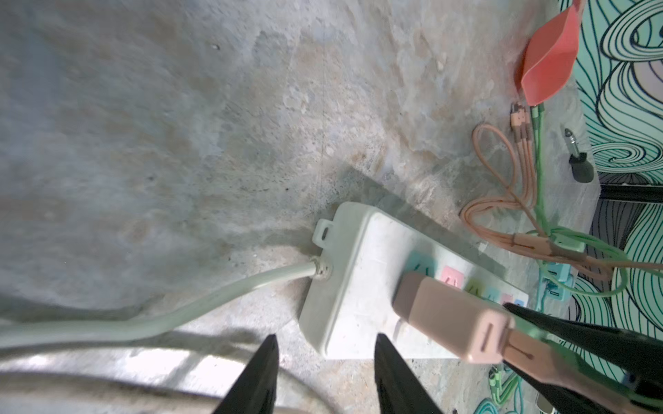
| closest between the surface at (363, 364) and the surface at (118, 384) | the surface at (118, 384) |
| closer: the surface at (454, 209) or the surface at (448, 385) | the surface at (454, 209) |
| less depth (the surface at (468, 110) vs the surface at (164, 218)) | the surface at (164, 218) |
